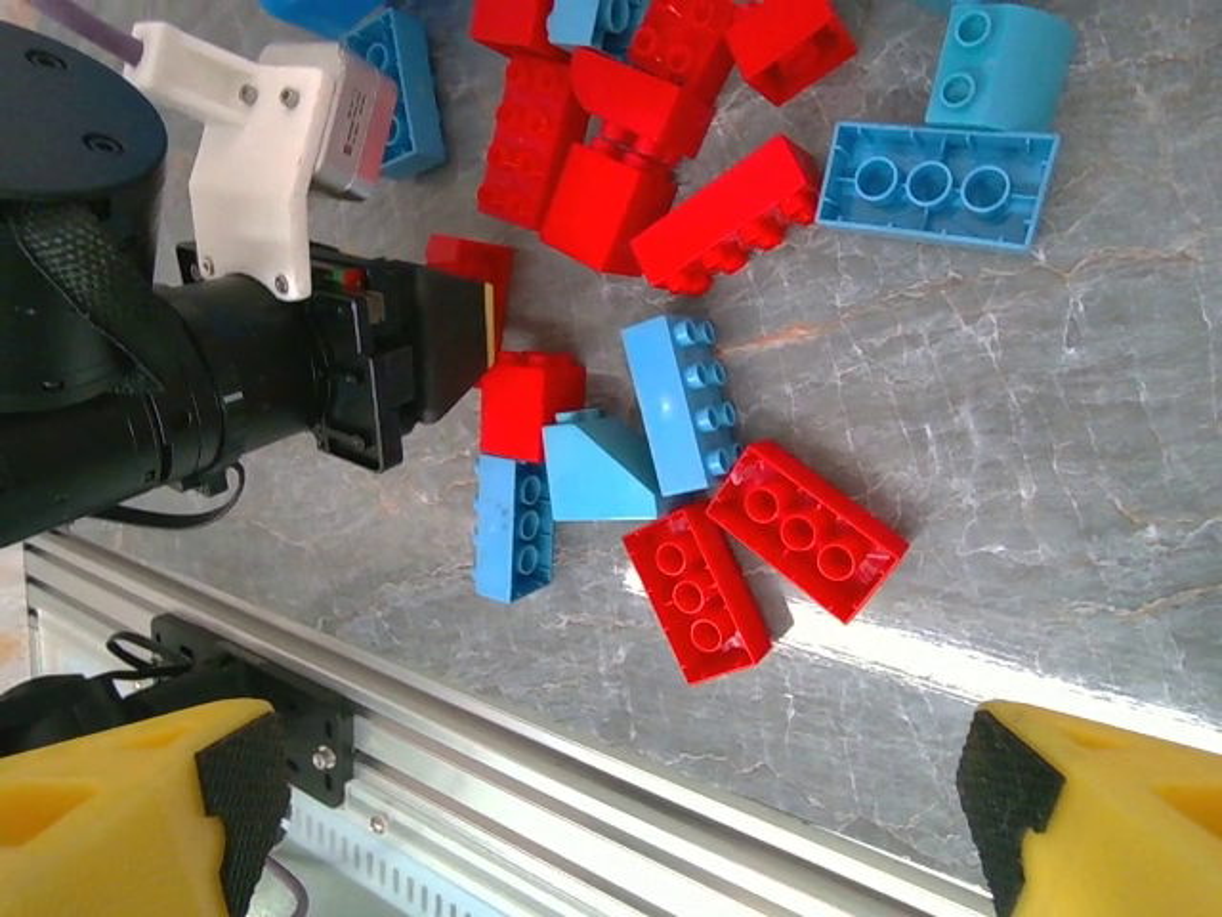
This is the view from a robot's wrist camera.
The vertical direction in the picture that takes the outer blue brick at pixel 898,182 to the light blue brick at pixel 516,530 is down.
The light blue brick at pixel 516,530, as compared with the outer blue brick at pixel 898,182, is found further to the left in the image.
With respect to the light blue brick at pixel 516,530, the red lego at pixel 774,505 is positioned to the right in the frame.
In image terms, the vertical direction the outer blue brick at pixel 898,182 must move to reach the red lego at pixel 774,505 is down.
